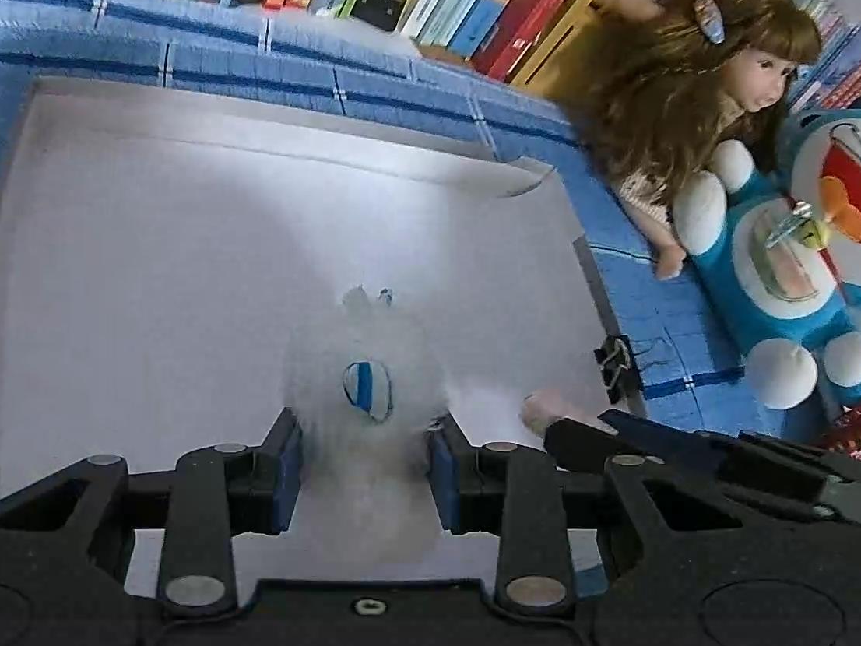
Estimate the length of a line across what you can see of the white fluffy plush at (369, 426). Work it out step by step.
Physical span ≈ 3.1 cm
Endpoints: (301, 426), (430, 426)
Span in pixels = 430 - 301 = 129 px
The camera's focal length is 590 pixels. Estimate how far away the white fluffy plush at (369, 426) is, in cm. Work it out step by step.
Depth = focal length × physical span / span in pixels = 590 × 3.1 / 129 = 14.2 cm
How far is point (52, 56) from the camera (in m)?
0.271
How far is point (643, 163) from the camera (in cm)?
40.6
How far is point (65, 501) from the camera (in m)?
0.080
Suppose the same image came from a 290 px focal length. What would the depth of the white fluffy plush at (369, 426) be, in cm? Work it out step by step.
Depth = focal length × physical span / span in pixels = 290 × 3.1 / 129 = 7.0 cm
